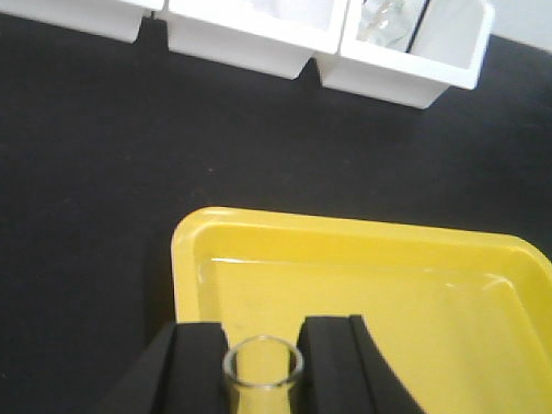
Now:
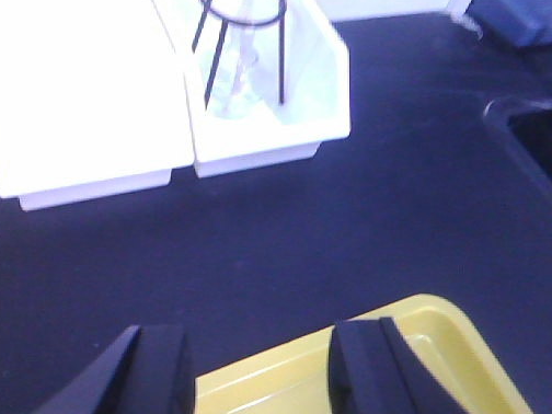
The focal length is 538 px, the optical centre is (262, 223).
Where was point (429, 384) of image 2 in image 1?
on the gripper
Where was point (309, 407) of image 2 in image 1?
[392, 293]
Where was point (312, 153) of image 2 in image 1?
[426, 105]
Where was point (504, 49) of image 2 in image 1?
out of view
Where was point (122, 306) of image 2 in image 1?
[236, 151]
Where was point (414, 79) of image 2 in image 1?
[522, 90]
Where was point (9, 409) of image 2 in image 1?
[121, 187]
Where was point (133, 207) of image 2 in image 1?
[259, 84]
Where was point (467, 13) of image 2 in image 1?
out of view
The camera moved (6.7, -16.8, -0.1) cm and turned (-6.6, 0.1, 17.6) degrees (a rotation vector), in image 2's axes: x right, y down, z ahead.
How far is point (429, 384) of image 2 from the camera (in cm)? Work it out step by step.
Match in image 1: it moves with the camera, so can't triangulate
Estimated depth ≈ 9.2 cm
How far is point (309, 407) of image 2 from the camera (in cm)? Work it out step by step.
Match in image 1: (392, 293)
Lens distortion: small
Without the rotation = (392, 293) rotated by (6.6, -0.1, -17.6) degrees = (396, 189)
Parallax in y = 189 − 407 = -218 px
Pixels from centre = 189 − 223 = -34 px
Depth = (focal length × move down − pixels from centre × move ahead) ÷ parallax = (538 × (-16.8) − (-34) × (-0.1)) ÷ (-218) = (-9038.4 − 3.4) ÷ (-218) = -9041.8 ÷ (-218) = 41.5 cm
